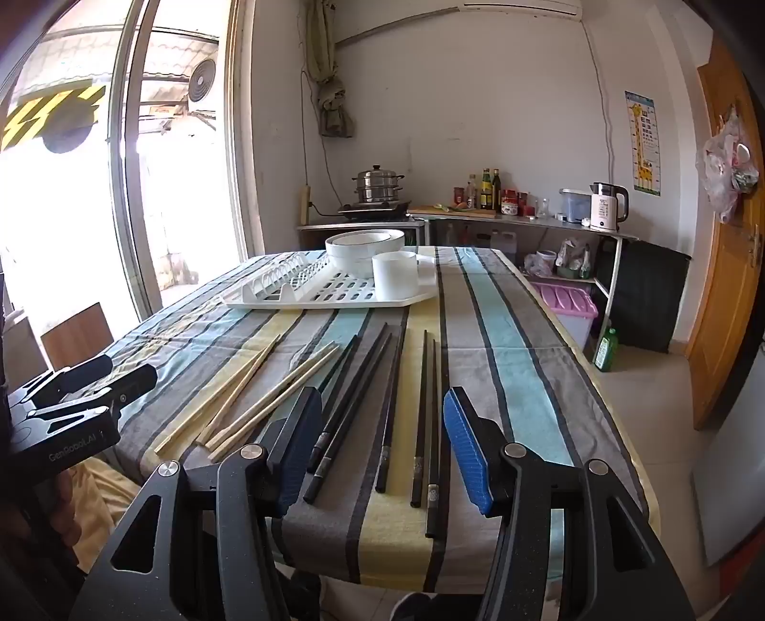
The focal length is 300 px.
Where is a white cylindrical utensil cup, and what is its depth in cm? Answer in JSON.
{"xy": [397, 281], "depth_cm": 42.7}
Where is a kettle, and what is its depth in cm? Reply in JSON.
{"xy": [604, 208], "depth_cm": 100.6}
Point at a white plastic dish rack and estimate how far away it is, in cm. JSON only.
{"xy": [314, 281], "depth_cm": 54.3}
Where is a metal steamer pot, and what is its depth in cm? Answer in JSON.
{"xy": [376, 186], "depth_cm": 151.9}
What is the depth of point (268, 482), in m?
0.07
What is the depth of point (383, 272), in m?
0.43
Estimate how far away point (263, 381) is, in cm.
29.0
